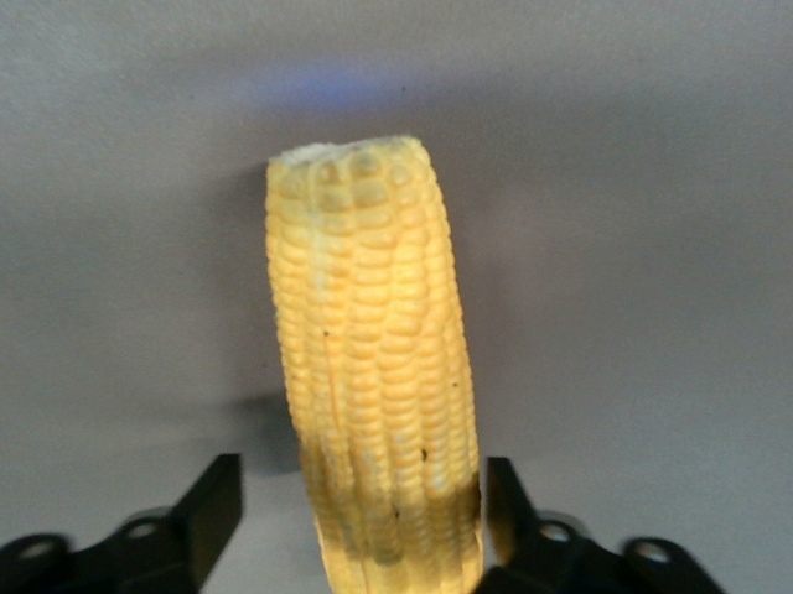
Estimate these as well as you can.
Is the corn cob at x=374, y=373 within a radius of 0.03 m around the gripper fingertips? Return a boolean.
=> false
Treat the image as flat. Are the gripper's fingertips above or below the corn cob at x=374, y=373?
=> below
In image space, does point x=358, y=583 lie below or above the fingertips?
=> below
